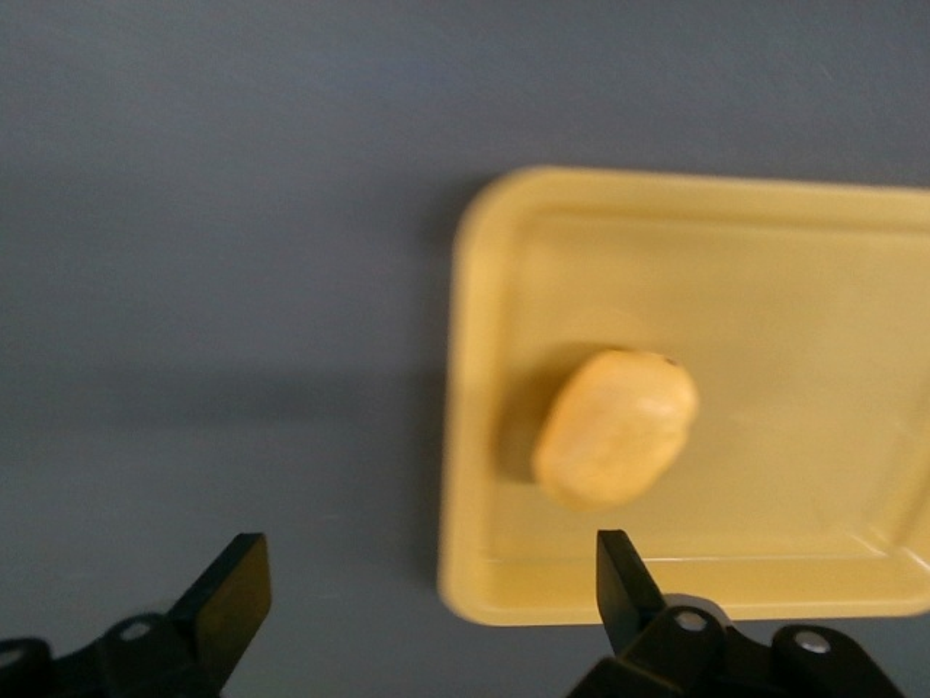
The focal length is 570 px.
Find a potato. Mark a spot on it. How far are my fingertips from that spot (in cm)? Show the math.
Where the fingertips would meet: pixel (434, 568), depth ≈ 16.4 cm
Potato: pixel (615, 429), depth ≈ 26.0 cm
Ahead = object depth - fingertip depth = 26.0 - 16.4 = 9.6 cm
Right of the fingertips ≈ 7.8 cm
Down from the fingertips ≈ -2.8 cm
Total distance = √(ahead² + right² + down²) = √(9.6² + 7.8² + (-2.8)²) = 12.7 cm
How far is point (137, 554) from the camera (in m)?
0.329
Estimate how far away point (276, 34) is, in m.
0.222
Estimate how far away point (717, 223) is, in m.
0.261
